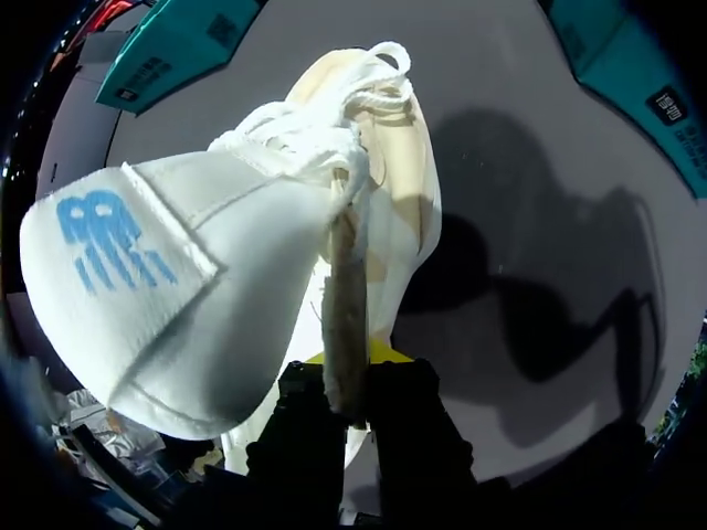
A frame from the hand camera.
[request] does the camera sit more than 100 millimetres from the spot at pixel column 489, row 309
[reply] Yes.
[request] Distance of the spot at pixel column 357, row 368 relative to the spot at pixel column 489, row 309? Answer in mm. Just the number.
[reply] 117
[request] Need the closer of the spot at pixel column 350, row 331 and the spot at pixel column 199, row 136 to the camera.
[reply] spot at pixel column 350, row 331
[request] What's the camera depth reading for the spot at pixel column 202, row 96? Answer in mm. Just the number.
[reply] 206
